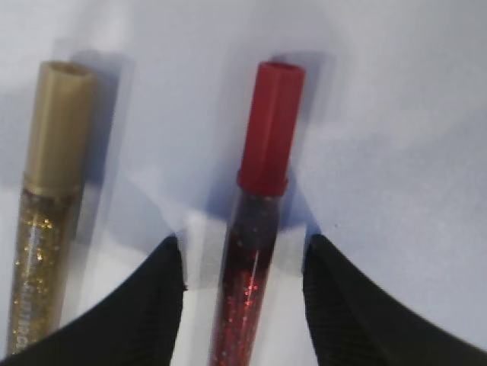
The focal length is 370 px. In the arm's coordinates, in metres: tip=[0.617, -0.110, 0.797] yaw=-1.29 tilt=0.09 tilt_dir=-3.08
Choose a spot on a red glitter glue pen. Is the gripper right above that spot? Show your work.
Red glitter glue pen: at (262, 181)
Going straight down, the gripper lands at: (241, 247)
Error right in the picture ≈ 0.005 m
Error up in the picture ≈ 0.032 m
Picture right, in the arm's axes = (cos(yaw), sin(yaw)) = (cos(-1.29), sin(-1.29)) = (0.277, -0.961)
Picture up, in the arm's axes = (-sin(yaw), cos(yaw)) = (0.961, 0.277)
Move = error right × picture right + error up × picture up = 0.005 × (0.277, -0.961) + 0.032 × (0.961, 0.277) = (0.032, 0.004) m
New position = tip + move = (0.617, -0.110) + (0.032, 0.004) = (0.649, -0.106) m
Length of the move = √(0.032² + 0.004²) = 0.032 m
Lined up (within 0.02 m)? 0.032 ≥ 0.02, so no
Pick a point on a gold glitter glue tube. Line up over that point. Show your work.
Gold glitter glue tube: at (66, 85)
Going straight down, the gripper lands at: (241, 247)
Error right in the picture ≈ -0.041 m
Error up in the picture ≈ 0.056 m
Picture right, in the arm's axes = (cos(yaw), sin(yaw)) = (cos(-1.29), sin(-1.29)) = (0.277, -0.961)
Picture up, in the arm's axes = (-sin(yaw), cos(yaw)) = (0.961, 0.277)
Move = error right × picture right + error up × picture up = -0.041 × (0.277, -0.961) + 0.056 × (0.961, 0.277) = (0.042, 0.055) m
New position = tip + move = (0.617, -0.110) + (0.042, 0.055) = (0.659, -0.055) m
Length of the move = √(0.042² + 0.055²) = 0.069 m
Lined up before the move (within 0.02 m)? 0.069 ≥ 0.02, so no
